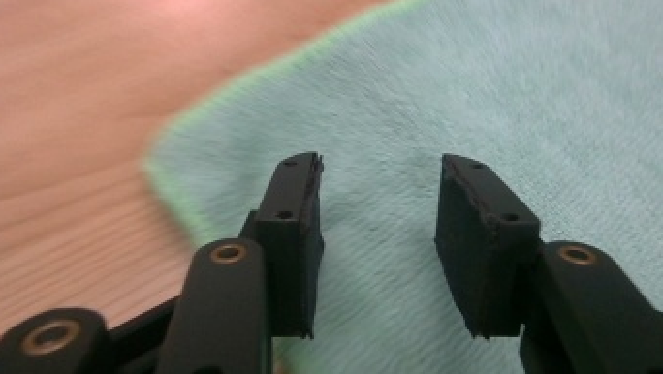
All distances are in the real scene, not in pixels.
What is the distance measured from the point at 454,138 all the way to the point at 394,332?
0.191ft

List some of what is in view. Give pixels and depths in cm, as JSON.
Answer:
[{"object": "cloth", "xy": [524, 88], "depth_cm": 14.1}]

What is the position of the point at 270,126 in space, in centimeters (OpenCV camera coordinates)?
(-1.7, -1.7, 12.1)

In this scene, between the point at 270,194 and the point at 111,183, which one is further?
the point at 111,183

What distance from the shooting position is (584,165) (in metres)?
0.128

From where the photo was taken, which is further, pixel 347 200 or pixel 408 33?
pixel 408 33

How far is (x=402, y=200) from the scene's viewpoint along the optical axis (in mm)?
105

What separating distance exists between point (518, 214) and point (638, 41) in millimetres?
130

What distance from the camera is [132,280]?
0.110m

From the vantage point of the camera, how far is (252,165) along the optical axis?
114 millimetres

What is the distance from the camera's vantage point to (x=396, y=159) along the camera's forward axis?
0.110m

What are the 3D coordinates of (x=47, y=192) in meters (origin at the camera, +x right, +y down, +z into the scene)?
(-0.079, 0.002, 0.121)

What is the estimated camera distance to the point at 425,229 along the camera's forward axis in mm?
102

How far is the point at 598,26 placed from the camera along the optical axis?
0.508 feet

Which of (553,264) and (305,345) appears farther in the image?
(305,345)

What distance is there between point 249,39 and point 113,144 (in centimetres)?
5.6

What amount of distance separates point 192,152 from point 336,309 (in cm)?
6.4

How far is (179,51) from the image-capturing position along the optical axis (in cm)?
14.4
